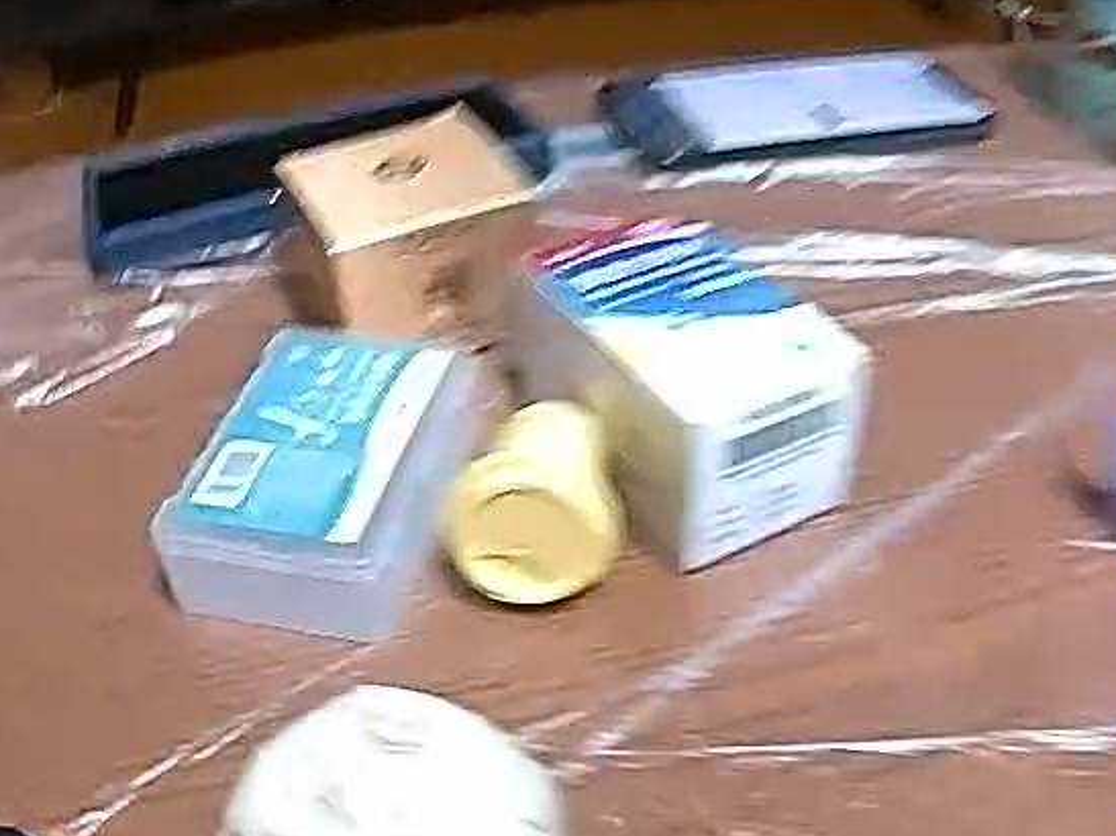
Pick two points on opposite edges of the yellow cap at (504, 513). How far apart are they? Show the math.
Actual size ≈ 3.6 cm
Endpoints: (444, 527), (611, 489)
Size in the image = √((611 - 444)² + (527 - 489)²) = 171 px
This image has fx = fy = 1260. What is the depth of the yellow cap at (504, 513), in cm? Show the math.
Distance from the camera = focal length · actual size / size in the image = 1260 · 3.6 / 171 = 26.5 cm
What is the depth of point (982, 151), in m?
0.439
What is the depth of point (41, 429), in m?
0.327
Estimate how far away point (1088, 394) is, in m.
0.330
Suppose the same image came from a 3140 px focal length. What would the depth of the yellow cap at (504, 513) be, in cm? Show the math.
Distance from the camera = focal length · actual size / size in the image = 3140 · 3.6 / 171 = 66.1 cm
